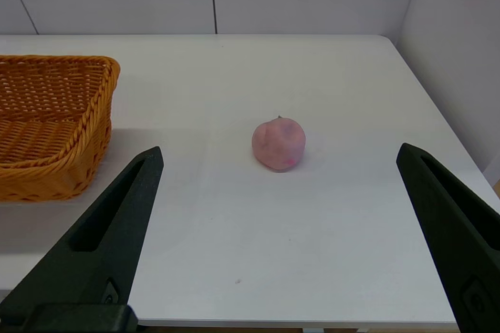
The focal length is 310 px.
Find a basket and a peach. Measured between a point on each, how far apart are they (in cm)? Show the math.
Basket: pixel (26, 123), depth ~ 44.8 cm
Peach: pixel (277, 144), depth ~ 36.5 cm
Offset in the image plane ~ 36.3 cm
Depth offset = 44.8 - 36.5 = 8.3 cm
Straight-line distance = sqrt(offset in the image plane**2 + depth offset**2) = sqrt(36.3**2 + 8.3**2) = 37.2 cm
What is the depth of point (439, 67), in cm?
53.6
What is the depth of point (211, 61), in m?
0.61
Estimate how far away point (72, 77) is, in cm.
41.0
